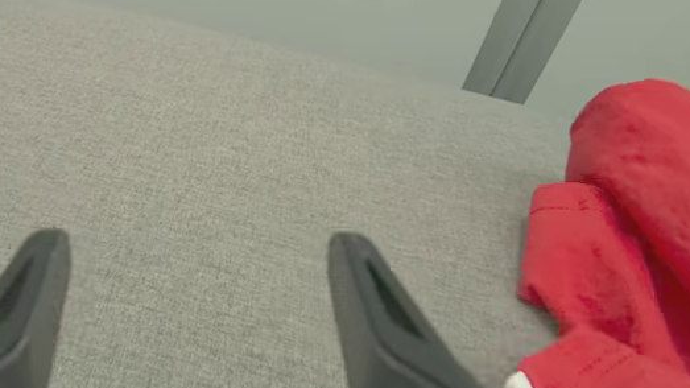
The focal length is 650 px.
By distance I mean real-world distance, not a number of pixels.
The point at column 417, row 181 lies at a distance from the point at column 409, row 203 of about 22mm.
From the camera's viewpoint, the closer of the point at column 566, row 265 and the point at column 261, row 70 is the point at column 566, row 265.
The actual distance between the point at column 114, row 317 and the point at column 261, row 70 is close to 233mm.
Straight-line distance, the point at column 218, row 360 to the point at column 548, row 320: 140mm.
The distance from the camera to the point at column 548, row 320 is 284mm.
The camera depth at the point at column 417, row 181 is 341mm.
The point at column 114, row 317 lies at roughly 215mm from the camera.
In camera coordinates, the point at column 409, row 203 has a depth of 323mm.
